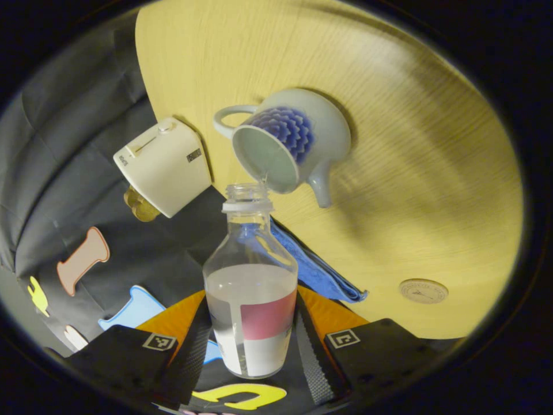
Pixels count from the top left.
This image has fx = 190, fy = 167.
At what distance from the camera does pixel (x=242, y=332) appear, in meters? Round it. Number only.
0.09
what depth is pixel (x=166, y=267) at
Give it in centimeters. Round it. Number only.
40
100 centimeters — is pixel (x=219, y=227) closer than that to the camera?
Yes.
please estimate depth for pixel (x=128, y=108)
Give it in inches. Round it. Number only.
12
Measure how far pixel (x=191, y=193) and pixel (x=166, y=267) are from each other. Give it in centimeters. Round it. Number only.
24
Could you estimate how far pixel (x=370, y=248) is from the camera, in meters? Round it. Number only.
0.24
